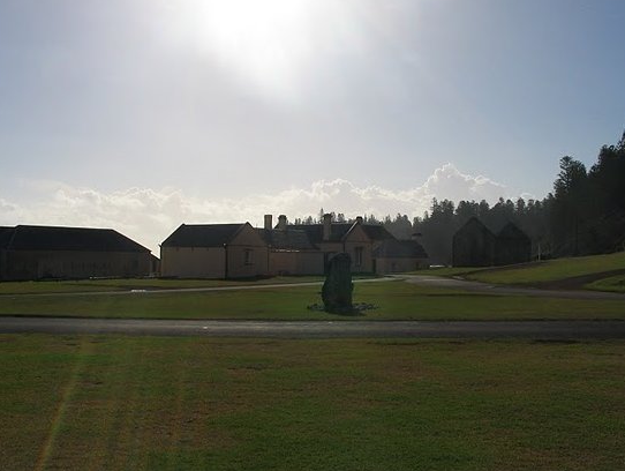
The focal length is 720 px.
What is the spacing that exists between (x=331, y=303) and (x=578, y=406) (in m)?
19.1

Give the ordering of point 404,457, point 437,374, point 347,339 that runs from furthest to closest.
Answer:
point 347,339, point 437,374, point 404,457

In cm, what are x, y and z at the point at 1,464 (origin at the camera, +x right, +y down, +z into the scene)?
(-310, 229, 725)

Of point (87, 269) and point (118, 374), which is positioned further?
point (87, 269)

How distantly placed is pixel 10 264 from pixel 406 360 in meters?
67.8

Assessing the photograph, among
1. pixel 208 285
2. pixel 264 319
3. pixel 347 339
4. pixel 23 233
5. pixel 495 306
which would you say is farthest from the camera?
pixel 23 233

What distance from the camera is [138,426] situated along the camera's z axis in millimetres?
8696

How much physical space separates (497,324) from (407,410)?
42.5ft

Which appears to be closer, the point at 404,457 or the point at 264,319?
the point at 404,457

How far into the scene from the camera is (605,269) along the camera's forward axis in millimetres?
54561

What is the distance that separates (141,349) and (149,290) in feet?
103

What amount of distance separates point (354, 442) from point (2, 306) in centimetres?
2609

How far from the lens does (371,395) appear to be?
34.3 ft

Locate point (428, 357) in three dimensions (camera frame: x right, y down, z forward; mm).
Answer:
(2333, 2450, 14447)

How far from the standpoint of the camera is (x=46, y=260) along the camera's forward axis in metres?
76.0

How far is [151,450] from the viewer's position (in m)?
7.72

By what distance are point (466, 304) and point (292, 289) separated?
17857 mm

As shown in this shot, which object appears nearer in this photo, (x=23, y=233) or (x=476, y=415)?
(x=476, y=415)

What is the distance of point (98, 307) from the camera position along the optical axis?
29766 mm

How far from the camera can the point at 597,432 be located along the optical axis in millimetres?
8350

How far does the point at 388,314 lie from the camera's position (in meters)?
25.8

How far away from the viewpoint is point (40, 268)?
7546cm

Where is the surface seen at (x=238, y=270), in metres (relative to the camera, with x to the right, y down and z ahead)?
(-7.66, 3.63, 74.22)
